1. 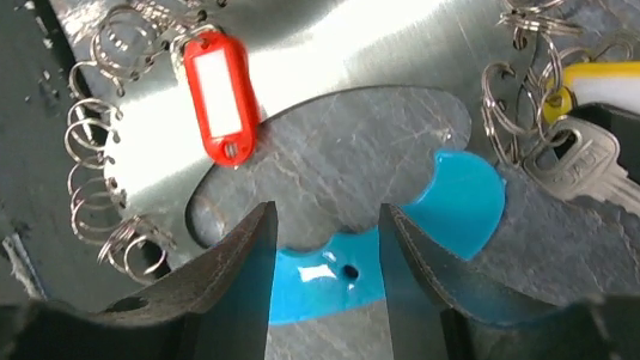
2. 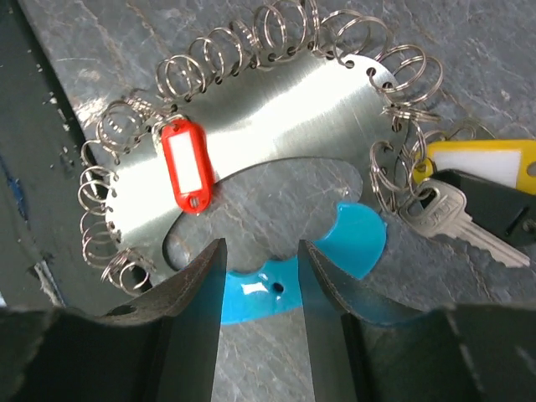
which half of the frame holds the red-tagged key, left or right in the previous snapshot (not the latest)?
Left
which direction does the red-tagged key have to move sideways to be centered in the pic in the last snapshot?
Right
